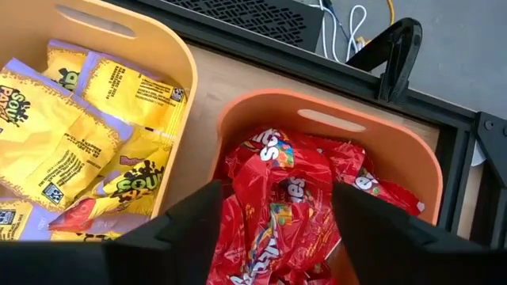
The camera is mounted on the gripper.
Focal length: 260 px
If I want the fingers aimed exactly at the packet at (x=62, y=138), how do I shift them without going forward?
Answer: Left: 13.4 centimetres, up: 0.2 centimetres
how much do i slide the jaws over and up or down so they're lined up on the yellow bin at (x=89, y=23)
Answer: Left: 11.4 centimetres, up: 7.0 centimetres
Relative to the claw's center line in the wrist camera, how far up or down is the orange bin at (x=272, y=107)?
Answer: Up: 1.9 centimetres
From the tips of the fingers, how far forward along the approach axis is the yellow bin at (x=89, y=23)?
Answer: Around 7.6 centimetres
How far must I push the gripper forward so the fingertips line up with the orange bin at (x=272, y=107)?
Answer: Around 6.8 centimetres
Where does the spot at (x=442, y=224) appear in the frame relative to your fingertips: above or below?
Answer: Below
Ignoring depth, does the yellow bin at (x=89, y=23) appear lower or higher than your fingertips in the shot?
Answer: Higher
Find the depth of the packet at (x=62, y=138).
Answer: Around 16.1 centimetres
